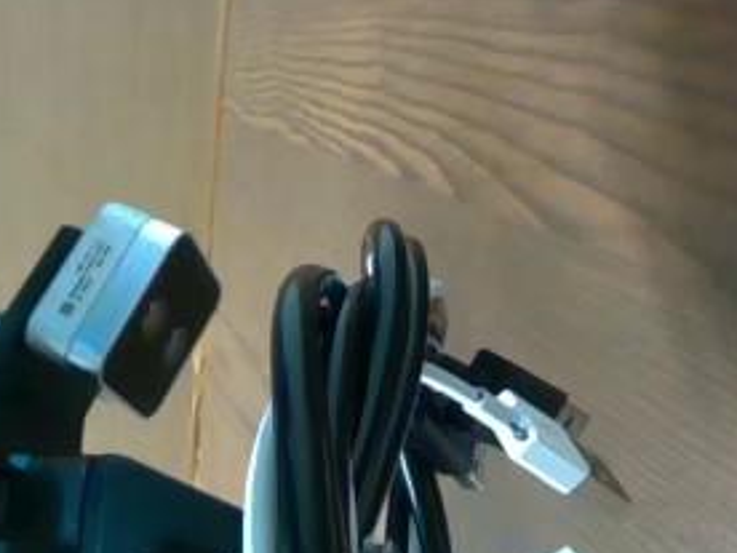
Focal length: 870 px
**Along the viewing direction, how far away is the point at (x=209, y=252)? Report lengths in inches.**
I'd say 35.2 in.

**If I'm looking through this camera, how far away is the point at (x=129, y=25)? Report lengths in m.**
Looks like 0.815 m.

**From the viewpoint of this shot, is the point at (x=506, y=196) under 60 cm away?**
yes

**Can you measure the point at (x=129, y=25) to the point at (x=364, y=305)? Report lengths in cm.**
I'd say 77.4 cm.

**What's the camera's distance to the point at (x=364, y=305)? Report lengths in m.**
Estimated at 0.117 m.

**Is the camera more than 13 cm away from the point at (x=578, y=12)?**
yes

